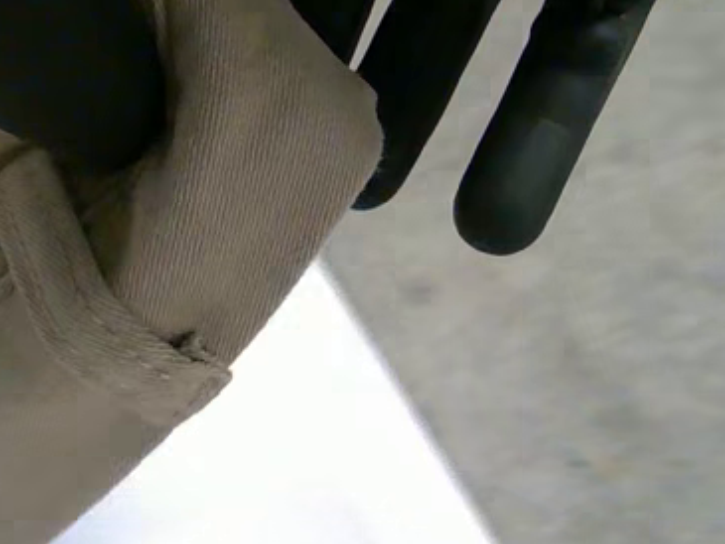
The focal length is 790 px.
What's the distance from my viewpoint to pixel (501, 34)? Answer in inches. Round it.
From where the picture was taken, pixel (501, 34) is about 28 inches away.

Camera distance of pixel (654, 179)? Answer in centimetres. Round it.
The depth of pixel (654, 179) is 67 centimetres.

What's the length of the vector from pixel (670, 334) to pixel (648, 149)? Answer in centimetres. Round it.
In the real scene, pixel (670, 334) and pixel (648, 149) are separated by 15 centimetres, point to point.

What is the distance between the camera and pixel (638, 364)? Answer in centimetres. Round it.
Looking through the camera, pixel (638, 364) is about 69 centimetres away.

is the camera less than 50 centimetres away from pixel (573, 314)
no

